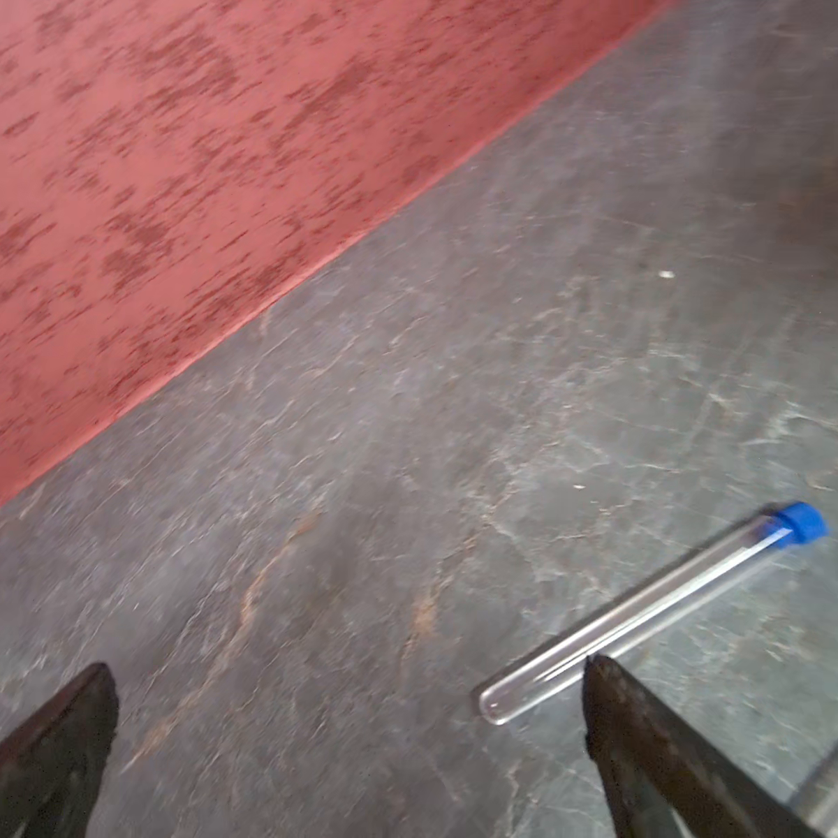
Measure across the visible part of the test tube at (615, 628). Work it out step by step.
Actual span ≈ 16.7 cm
Edge pixels: (480, 710), (815, 509)
Apparent span = sqrt((815 - 480)^2 + (710 - 509)^2) = 391 px
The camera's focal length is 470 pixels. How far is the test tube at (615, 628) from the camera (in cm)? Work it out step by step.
Depth = focal length * actual span / apparent span = 470 * 16.7 / 391 = 20.1 cm
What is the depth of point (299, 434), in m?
0.370
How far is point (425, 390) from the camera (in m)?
0.347
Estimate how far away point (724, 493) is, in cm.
23.2
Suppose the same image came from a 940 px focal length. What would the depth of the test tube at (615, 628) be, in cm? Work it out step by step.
Depth = focal length * actual span / apparent span = 940 * 16.7 / 391 = 40.1 cm
